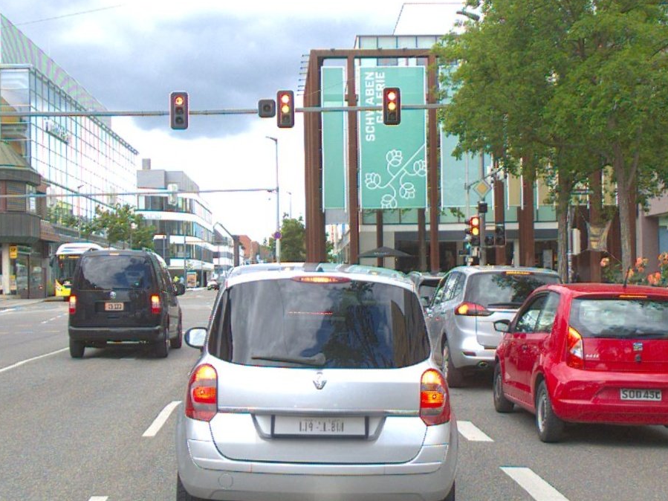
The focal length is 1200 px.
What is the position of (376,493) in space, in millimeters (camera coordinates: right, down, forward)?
(236, 1289, 6640)

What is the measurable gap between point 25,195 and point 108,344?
176 ft

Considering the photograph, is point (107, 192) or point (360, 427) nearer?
point (360, 427)

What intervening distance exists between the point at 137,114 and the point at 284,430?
28961 millimetres

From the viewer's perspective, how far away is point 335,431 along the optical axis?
6690 mm

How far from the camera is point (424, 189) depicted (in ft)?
214

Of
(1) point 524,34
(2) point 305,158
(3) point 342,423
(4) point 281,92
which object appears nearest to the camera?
(3) point 342,423

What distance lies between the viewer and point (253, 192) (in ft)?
214

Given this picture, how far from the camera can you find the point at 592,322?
1124cm

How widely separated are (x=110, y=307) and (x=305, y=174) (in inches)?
2306

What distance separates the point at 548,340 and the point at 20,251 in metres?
65.1

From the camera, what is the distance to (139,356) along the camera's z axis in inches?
845

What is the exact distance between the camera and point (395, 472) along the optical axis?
6593mm

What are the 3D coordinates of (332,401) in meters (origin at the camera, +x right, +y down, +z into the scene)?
(-0.01, 0.81, 6.73)

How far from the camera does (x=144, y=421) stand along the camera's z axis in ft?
39.9

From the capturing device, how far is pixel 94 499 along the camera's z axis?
317 inches

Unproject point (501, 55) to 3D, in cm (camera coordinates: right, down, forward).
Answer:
(332, -368, 2390)

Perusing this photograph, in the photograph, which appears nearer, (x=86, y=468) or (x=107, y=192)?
(x=86, y=468)

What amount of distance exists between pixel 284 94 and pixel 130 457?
25398mm

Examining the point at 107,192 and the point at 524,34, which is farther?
the point at 107,192

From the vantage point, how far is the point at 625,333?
11.1 metres

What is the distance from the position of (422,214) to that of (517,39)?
47300mm

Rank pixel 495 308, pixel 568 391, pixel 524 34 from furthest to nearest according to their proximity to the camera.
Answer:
pixel 524 34 > pixel 495 308 > pixel 568 391
